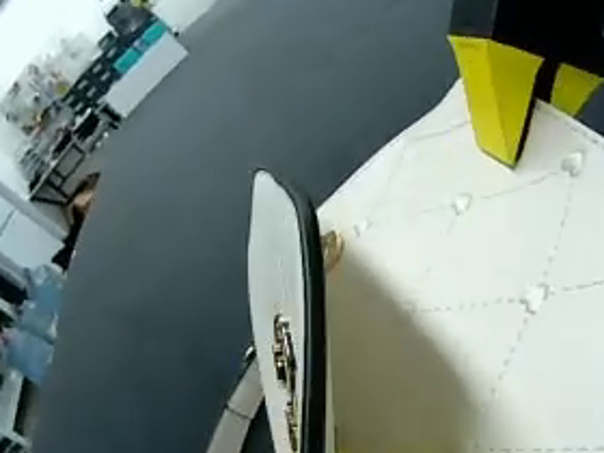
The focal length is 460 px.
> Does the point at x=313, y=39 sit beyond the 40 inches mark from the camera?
No.
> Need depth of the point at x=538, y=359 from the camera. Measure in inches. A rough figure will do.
4
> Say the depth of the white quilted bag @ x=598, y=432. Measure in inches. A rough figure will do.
3
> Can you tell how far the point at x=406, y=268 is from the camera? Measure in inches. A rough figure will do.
6
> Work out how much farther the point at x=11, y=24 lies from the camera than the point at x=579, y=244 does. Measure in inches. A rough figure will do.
174
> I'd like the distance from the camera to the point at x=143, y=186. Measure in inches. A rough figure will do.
25
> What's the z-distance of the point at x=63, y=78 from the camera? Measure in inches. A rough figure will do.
195
